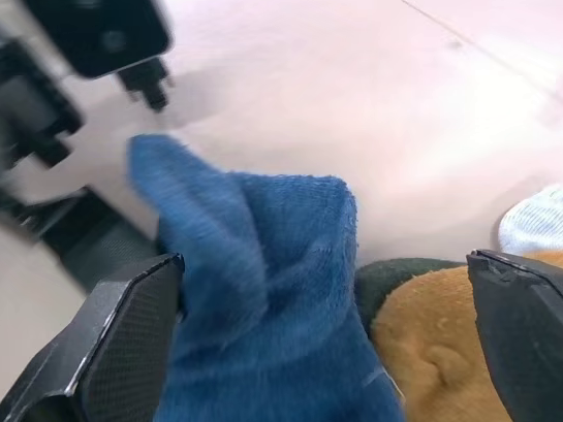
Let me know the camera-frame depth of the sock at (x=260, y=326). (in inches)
about 4.5 inches
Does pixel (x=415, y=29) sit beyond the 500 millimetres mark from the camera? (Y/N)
N
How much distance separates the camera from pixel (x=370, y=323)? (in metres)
about 0.148 metres
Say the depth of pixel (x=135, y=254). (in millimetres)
about 142 millimetres
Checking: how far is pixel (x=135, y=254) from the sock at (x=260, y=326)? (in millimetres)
about 55 millimetres
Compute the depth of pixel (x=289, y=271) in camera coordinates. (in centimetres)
about 12.7 centimetres
